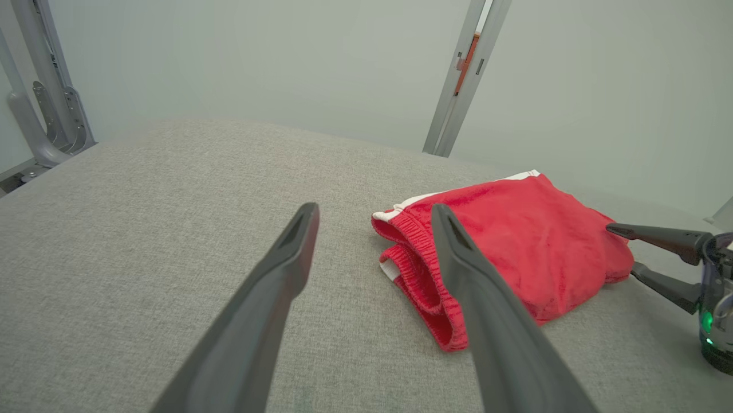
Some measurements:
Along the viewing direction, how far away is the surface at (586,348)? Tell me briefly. About 215 mm from the camera.
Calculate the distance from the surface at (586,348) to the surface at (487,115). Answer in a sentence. That's roughly 625 mm.
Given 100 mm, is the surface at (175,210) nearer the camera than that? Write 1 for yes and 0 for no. 0
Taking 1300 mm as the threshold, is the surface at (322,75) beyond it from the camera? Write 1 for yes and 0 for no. 0
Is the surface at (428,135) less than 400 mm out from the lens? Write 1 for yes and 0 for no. 0
